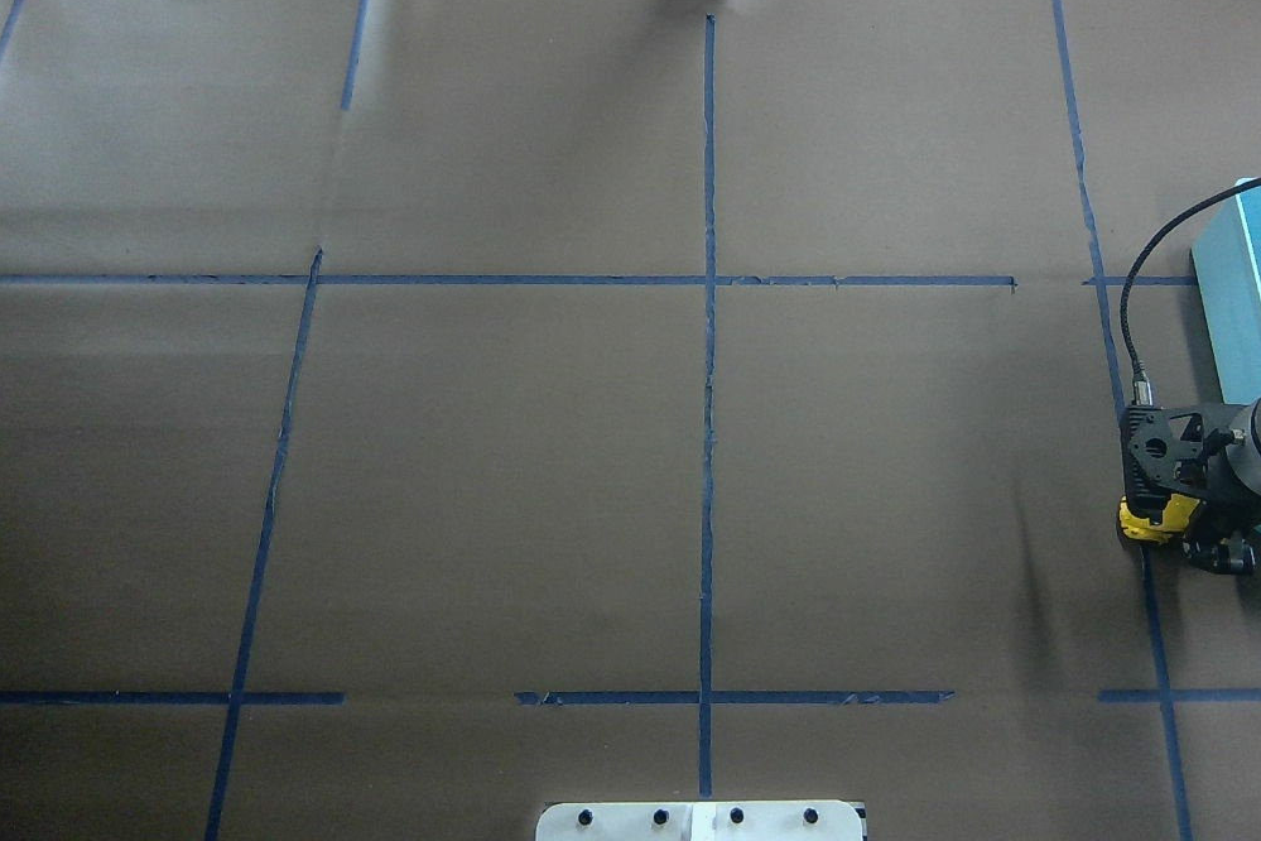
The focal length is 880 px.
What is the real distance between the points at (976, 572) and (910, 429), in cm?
14.3
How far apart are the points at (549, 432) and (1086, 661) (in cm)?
52.5
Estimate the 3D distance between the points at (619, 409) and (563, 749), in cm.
30.4
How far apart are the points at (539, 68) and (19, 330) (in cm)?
58.2
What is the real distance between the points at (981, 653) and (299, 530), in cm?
61.9
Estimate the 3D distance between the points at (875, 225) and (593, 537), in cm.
42.8
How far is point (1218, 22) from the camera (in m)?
1.02
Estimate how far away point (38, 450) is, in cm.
82.3
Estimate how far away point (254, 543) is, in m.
0.80
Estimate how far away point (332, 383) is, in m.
0.85
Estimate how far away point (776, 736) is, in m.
0.74
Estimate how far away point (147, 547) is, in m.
0.80
